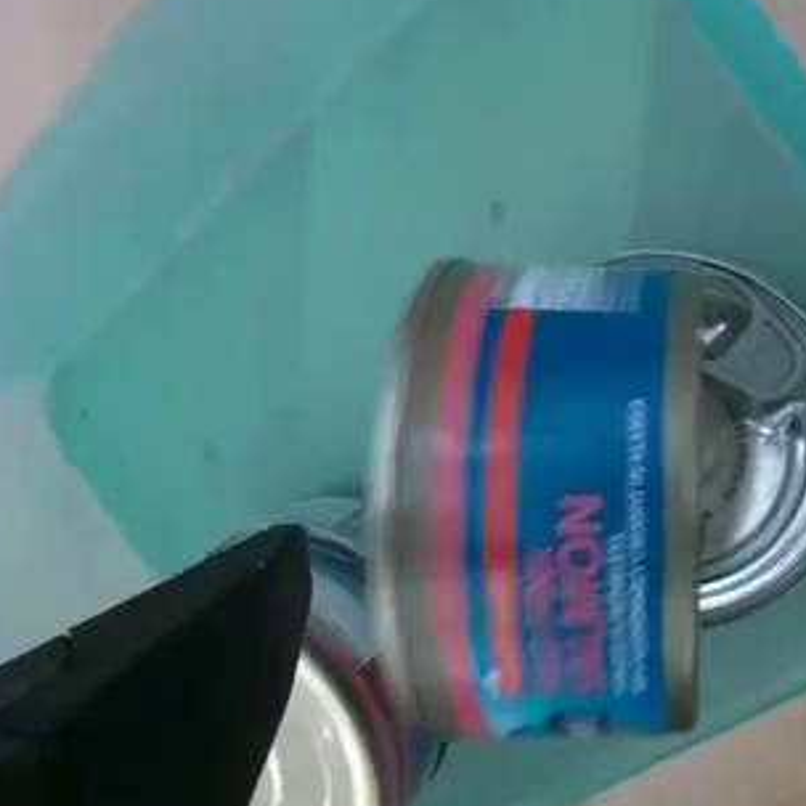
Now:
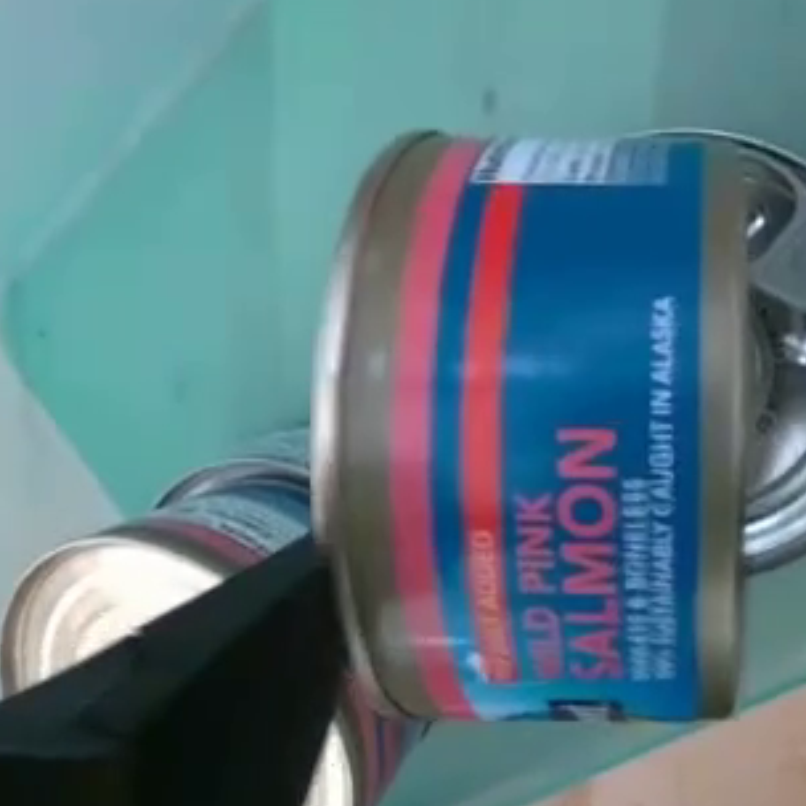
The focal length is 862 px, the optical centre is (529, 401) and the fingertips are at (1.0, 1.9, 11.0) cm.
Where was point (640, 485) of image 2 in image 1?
[622, 538]
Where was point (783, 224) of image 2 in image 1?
[741, 328]
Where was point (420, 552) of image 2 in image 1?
[453, 591]
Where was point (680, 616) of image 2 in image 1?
[651, 640]
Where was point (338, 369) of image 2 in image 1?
[397, 450]
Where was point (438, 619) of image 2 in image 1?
[466, 644]
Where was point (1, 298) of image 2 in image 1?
[51, 383]
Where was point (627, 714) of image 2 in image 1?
[612, 726]
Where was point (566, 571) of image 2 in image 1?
[564, 605]
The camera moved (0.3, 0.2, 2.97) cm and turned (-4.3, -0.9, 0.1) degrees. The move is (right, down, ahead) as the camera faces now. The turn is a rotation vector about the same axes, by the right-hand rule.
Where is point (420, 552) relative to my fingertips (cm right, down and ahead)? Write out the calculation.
Same point in image 1: (453, 591)
Lens distortion: small
Without the rotation = (453, 591) rotated by (4.3, 0.9, -0.1) degrees = (468, 524)
Parallax in x = 468 − 420 = 48 px
Pixels from centre = 468 − 529 = -61 px
Depth = (focal length × move right − pixels from centre × move ahead) ÷ parallax = (862 × 0.3 − (-61) × 2.97) ÷ 48 = (258.6 − (-181.17)) ÷ 48 = 439.77 ÷ 48 = 9.2 cm
Right of the camera = (x − centre x) × depth ÷ focal length = (420 − 529) × 9.2 ÷ 862 = -1.2 cm
Down from the camera = (y − centre y) × depth ÷ focal length = (552 − 401) × 9.2 ÷ 862 = 1.6 cm
From the fingertips = (right, down, depth) − fingertips = (-1.2, 1.6, 9.2) − (1.0, 1.9, 11.0) = (-2.2, -0.3, -1.8) cm
Would the fingertips close on that exact spot? maybe
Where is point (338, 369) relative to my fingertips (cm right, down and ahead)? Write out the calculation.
Same point in image 1: (397, 450)
Lens distortion: small
Without the rotation = (397, 450) rotated by (4.3, 0.9, -0.1) degrees = (411, 385)
Parallax in x = 411 − 338 = 73 px
Pixels from centre = 411 − 529 = -118 px
Depth = (focal length × move right − pixels from centre × move ahead) ÷ parallax = (862 × 0.3 − (-118) × 2.97) ÷ 73 = (258.6 − (-350.46)) ÷ 73 = 609.06 ÷ 73 = 8.3 cm
Right of the camera = (x − centre x) × depth ÷ focal length = (338 − 529) × 8.3 ÷ 862 = -1.8 cm
Down from the camera = (y − centre y) × depth ÷ focal length = (369 − 401) × 8.3 ÷ 862 = -0.3 cm
From the fingertips = (right, down, depth) − fingertips = (-1.8, -0.3, 8.3) − (1.0, 1.9, 11.0) = (-2.8, -2.2, -2.7) cm
Would the fingertips close on that exact spot? no
